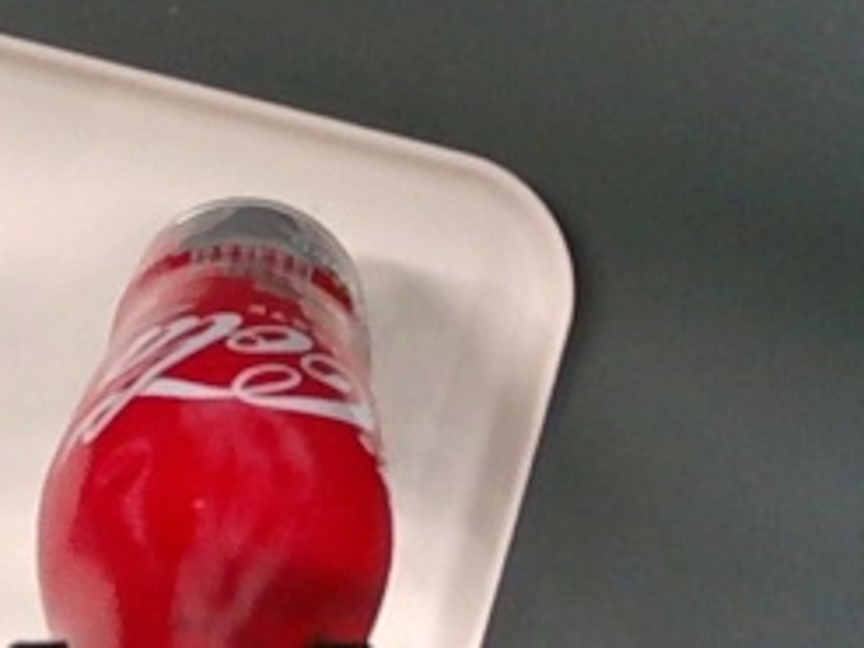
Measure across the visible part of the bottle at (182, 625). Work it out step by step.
Physical size ≈ 3.9 cm
Edges: (49, 620), (364, 633)
Size in the image = √((364 - 49)² + (633 - 620)²) = 315 px
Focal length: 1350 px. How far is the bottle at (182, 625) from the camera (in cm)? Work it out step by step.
Depth = focal length · physical size / size in the image = 1350 · 3.9 / 315 = 16.7 cm
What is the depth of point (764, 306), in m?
0.346
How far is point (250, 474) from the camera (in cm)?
16.9
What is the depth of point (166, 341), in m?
0.201
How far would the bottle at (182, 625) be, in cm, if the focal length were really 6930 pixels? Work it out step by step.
Depth = focal length · physical size / size in the image = 6930 · 3.9 / 315 = 85.8 cm
